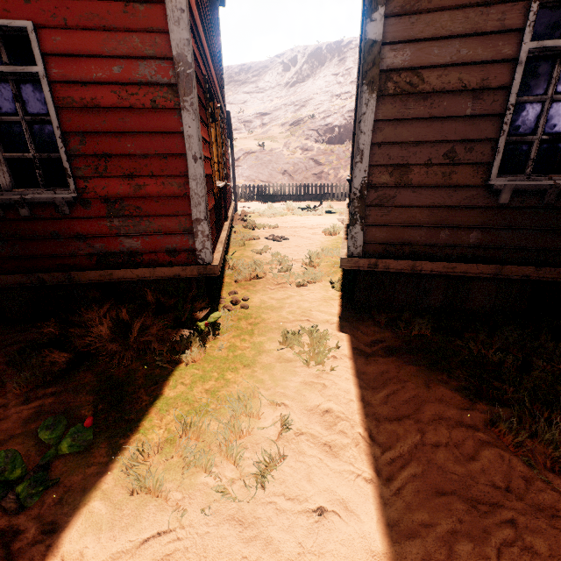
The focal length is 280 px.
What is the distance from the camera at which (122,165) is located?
9.88 ft

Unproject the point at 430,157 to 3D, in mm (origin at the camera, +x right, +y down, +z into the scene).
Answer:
(1558, -1276, 2906)

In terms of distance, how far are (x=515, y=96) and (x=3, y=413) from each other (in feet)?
16.8

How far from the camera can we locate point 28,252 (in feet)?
10.5

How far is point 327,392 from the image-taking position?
94.2 inches

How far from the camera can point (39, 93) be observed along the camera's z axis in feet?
9.31

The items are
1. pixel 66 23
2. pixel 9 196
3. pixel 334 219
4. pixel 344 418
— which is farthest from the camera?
pixel 334 219

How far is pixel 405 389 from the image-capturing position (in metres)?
2.40

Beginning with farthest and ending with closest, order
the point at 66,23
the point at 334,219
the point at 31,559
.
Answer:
the point at 334,219 > the point at 66,23 > the point at 31,559

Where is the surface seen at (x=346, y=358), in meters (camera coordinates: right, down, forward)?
(0.67, 0.79, 2.83)

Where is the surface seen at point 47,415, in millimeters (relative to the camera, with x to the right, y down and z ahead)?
(-1825, 1055, 2199)

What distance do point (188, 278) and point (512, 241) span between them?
378 cm

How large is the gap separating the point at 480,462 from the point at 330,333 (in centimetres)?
159

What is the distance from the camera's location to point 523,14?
7.86 feet

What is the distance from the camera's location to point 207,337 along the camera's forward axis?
9.70 ft

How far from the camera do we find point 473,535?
1435 millimetres

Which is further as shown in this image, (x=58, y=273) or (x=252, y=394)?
(x=58, y=273)

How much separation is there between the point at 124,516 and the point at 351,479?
1.30 m

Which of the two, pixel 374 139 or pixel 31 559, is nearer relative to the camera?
pixel 31 559

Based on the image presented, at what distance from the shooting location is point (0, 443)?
1951 mm

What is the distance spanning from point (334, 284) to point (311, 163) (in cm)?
2031

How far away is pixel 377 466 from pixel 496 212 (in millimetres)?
2785

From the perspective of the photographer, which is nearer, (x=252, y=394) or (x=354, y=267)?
(x=252, y=394)
